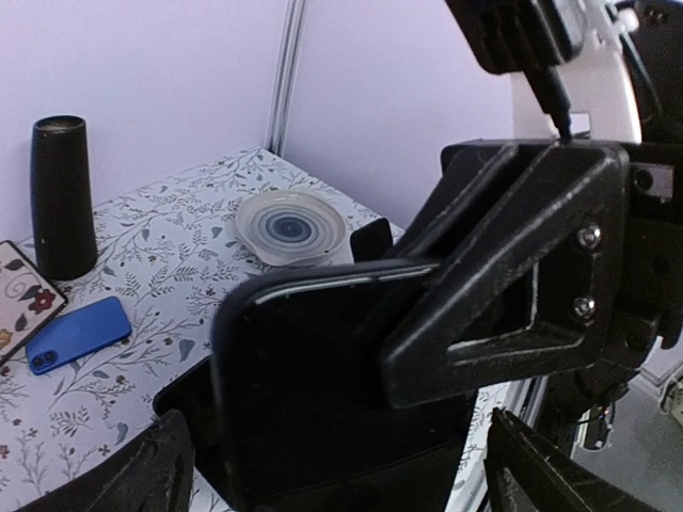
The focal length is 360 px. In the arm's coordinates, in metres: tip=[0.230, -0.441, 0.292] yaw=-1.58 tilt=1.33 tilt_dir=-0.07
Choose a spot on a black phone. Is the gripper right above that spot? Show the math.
Black phone: pixel (316, 442)
Going straight down, the gripper lands at: (339, 435)
Error right in the picture ≈ -0.010 m
Error up in the picture ≈ -0.012 m
Picture right, in the arm's axes = (cos(yaw), sin(yaw)) = (cos(-1.58), sin(-1.58)) = (-0.009, -1.000)
Picture up, in the arm's axes = (-sin(yaw), cos(yaw)) = (1.000, -0.009)
Move = error right × picture right + error up × picture up = -0.010 × (-0.009, -1.000) + (-0.012) × (1.000, -0.009) = (-0.012, 0.010) m
Target = tip + move = (0.230, -0.441) + (-0.012, 0.010) = (0.218, -0.431) m
Distance to move = √((-0.012)² + 0.010²) = 0.016 m
Lined up (within 0.02 m)? 0.016 < 0.02, so yes
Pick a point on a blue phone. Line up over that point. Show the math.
Blue phone: pixel (96, 325)
Going straight down, the gripper lands at: (339, 435)
Error right in the picture ≈ -0.249 m
Error up in the picture ≈ 0.195 m
Picture right, in the arm's axes = (cos(yaw), sin(yaw)) = (cos(-1.58), sin(-1.58)) = (-0.009, -1.000)
Picture up, in the arm's axes = (-sin(yaw), cos(yaw)) = (1.000, -0.009)
Move = error right × picture right + error up × picture up = -0.249 × (-0.009, -1.000) + 0.195 × (1.000, -0.009) = (0.197, 0.247) m
Target = tip + move = (0.230, -0.441) + (0.197, 0.247) = (0.427, -0.194) m
Distance to move = √(0.197² + 0.247²) = 0.316 m
Already lined up (within 0.02 m)? 0.316 ≥ 0.02, so no
